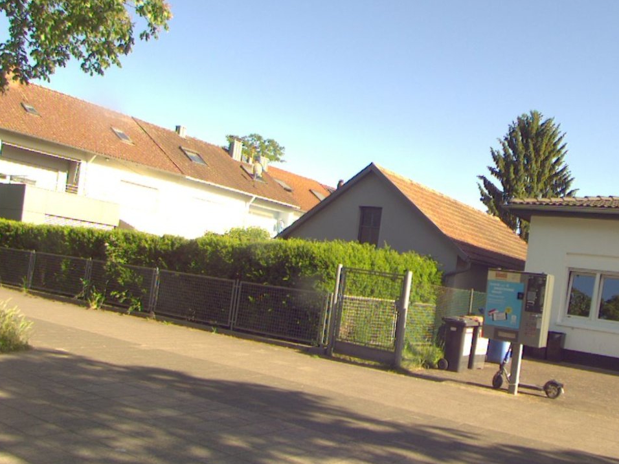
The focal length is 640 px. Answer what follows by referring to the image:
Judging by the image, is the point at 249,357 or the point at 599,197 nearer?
the point at 249,357

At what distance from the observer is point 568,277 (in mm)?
13693

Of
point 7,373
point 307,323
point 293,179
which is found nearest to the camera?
point 7,373

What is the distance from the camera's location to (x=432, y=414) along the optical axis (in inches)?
288

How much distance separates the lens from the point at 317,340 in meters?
11.7

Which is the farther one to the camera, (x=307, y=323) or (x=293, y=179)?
(x=293, y=179)

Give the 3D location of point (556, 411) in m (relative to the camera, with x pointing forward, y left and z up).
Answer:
(8.21, -3.36, -2.34)

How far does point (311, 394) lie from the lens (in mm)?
7782

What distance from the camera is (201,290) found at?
14.0m

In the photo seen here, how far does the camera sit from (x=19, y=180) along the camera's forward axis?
3191 centimetres

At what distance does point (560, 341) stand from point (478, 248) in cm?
413

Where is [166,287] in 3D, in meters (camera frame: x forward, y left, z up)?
(14.70, 3.14, -1.20)

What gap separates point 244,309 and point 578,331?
7197mm

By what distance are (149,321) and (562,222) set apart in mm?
9351

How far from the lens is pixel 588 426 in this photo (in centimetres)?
736

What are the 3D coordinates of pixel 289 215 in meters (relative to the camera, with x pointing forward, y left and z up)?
(43.81, 1.30, 1.00)

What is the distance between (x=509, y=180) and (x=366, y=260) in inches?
1733

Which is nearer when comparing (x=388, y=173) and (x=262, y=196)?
(x=388, y=173)

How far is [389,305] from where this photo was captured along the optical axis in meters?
13.2

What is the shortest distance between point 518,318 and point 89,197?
27656 millimetres

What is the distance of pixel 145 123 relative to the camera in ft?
135

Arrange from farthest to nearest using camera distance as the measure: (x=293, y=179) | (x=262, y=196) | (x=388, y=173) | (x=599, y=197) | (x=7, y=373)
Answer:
(x=293, y=179) > (x=262, y=196) > (x=388, y=173) > (x=599, y=197) > (x=7, y=373)

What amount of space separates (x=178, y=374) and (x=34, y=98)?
98.7 ft
